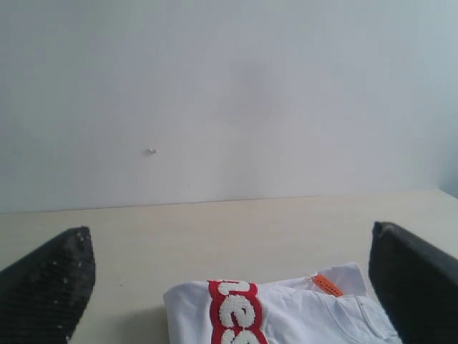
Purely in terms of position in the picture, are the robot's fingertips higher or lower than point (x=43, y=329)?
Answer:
higher
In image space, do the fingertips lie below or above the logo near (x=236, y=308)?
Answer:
above
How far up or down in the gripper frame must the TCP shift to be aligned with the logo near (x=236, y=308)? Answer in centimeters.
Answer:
25.9cm down
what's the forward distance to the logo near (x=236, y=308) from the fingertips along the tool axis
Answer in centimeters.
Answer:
24.5cm
